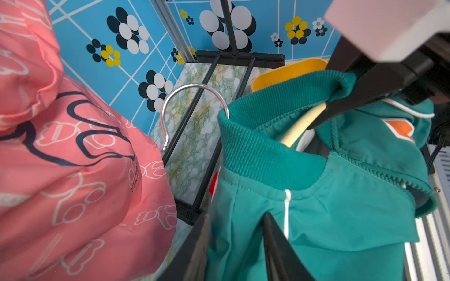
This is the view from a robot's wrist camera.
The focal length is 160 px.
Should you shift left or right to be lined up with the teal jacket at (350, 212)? right
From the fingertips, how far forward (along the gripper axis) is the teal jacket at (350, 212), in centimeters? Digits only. 3
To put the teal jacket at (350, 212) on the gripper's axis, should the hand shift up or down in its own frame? down
